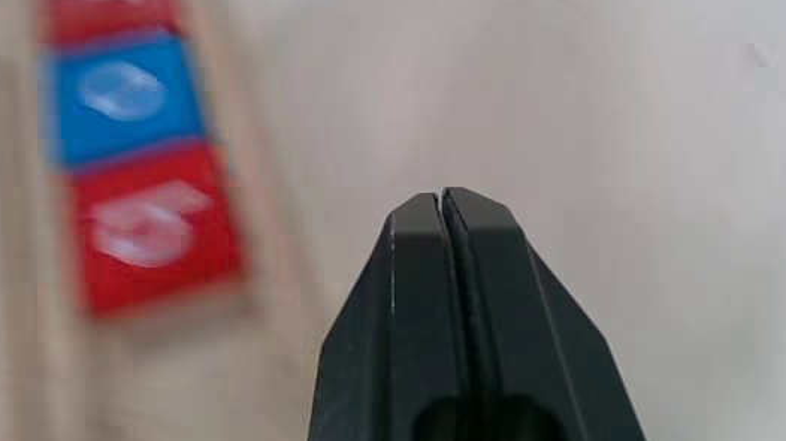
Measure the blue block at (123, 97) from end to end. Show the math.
Actual span ≈ 3.3 cm
Opposite edges: (48, 114), (192, 82)
Span in pixels = √((192 − 48)² + (114 − 82)²) = 148 px
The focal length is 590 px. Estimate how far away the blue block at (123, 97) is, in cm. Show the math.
Distance from the camera = focal length × actual span / span in pixels = 590 × 3.3 / 148 = 13.2 cm
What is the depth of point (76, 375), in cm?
12.2
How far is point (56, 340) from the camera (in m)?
0.124
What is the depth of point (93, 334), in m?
0.124
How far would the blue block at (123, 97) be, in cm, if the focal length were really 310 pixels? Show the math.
Distance from the camera = focal length × actual span / span in pixels = 310 × 3.3 / 148 = 6.9 cm
